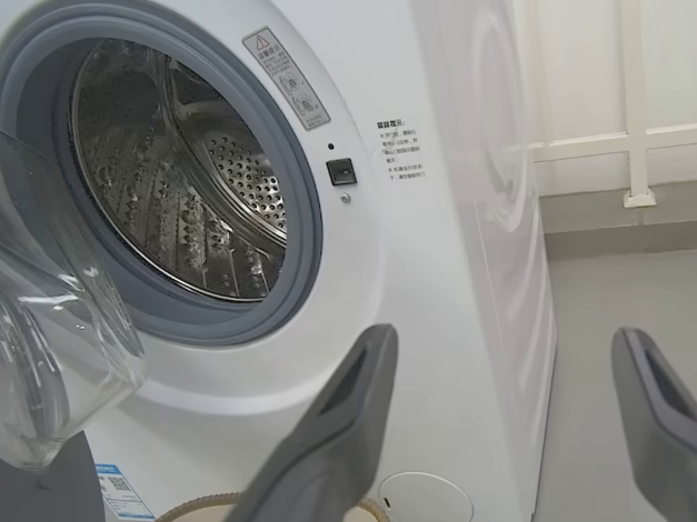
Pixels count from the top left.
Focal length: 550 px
1. Which is the more faraway one, the point at (133,176) or the white washing machine near (445,188)? Answer in JSON.
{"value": "point at (133,176)"}
2. Distance from the white washing machine near (445,188) to the point at (460,411)? (Unit: metres) Answer in JSON.
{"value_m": 0.219}
3. What depth does the camera see the point at (90,513) at? (Unit: metres) Answer in JSON.
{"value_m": 0.411}
4. Need depth of the point at (680,491) from the camera. (Unit: metres) Answer in JSON.
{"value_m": 0.068}
5. Which is further off, the point at (664,87) or the point at (129,118)? Answer in JSON.
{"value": "point at (664,87)"}
6. what depth is the point at (460,411) at
(Unit: metres) Answer in JSON.
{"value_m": 0.505}
7. Along the viewing direction, how far away is the point at (551,448)? (Unit: metres) Answer in JSON.
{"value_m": 0.695}
